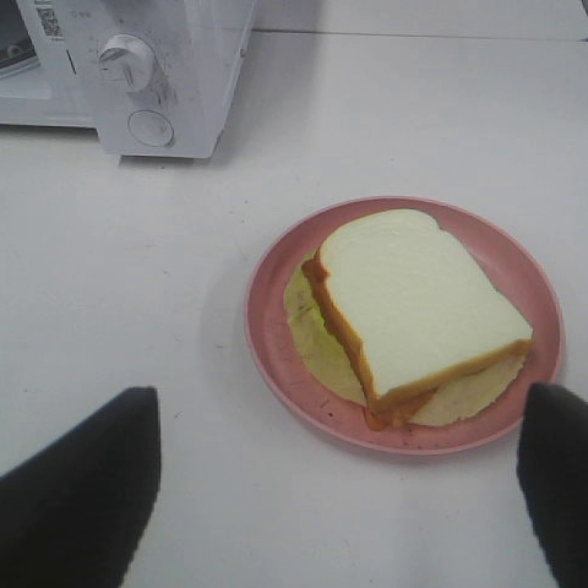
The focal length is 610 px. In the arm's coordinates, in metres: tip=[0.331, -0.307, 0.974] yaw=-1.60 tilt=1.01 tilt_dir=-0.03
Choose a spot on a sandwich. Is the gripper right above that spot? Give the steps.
Sandwich: at (420, 308)
Going straight down, the gripper lands: below the picture
Gap right in the picture ≈ 0.056 m
Gap up in the picture ≈ 0.160 m
Picture right, in the arm's axes = (cos(yaw), sin(yaw)) = (cos(-1.60), sin(-1.60)) = (-0.029, -1.000)
Picture up, in the arm's axes = (-sin(yaw), cos(yaw)) = (1.000, -0.029)
Move = gap right × picture right + gap up × picture up = 0.056 × (-0.029, -1.000) + 0.160 × (1.000, -0.029) = (0.158, -0.061) m
New position = tip + move = (0.331, -0.307) + (0.158, -0.061) = (0.489, -0.368) m
Length of the move = √(0.158² + (-0.061)²) = 0.169 m
Lined up (within 0.02 m)? 0.169 ≥ 0.02, so no
